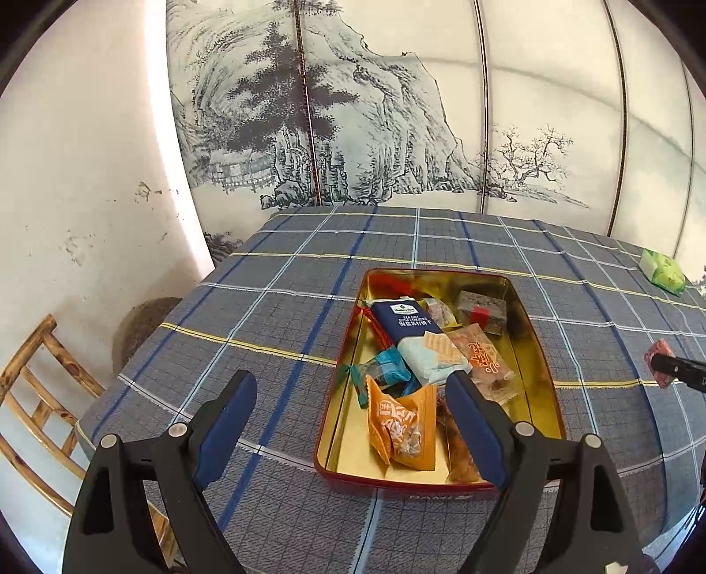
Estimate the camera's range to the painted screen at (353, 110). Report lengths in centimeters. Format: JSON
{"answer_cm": 61}
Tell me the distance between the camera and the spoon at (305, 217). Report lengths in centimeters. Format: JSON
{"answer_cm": null}
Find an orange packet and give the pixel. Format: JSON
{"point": [404, 426]}
